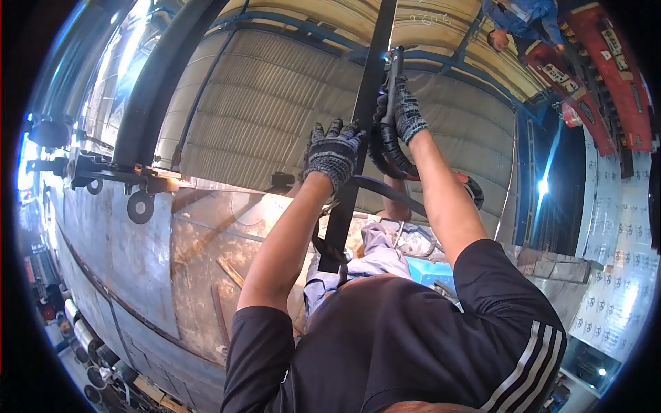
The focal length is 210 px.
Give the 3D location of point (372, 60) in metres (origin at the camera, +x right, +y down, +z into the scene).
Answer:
(0.080, -0.394, 0.495)

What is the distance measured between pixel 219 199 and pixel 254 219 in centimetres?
32.9

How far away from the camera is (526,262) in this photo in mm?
1621

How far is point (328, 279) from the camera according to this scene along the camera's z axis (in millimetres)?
627

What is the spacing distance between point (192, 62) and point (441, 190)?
0.89 meters

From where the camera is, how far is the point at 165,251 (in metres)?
1.33

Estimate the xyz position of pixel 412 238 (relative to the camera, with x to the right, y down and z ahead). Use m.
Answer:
(0.502, 0.275, 1.466)

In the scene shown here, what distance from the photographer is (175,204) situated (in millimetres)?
1356

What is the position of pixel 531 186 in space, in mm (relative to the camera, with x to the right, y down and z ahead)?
(1768, -134, 1396)

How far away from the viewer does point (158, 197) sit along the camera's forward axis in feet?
4.27

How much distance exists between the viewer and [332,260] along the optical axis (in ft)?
1.71

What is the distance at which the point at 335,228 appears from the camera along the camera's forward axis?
0.51m

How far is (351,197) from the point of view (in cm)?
50.5

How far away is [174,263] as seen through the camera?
136.6cm

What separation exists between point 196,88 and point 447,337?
3.217 ft

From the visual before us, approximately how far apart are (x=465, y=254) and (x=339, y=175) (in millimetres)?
267

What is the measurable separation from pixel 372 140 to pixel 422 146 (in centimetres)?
19.8
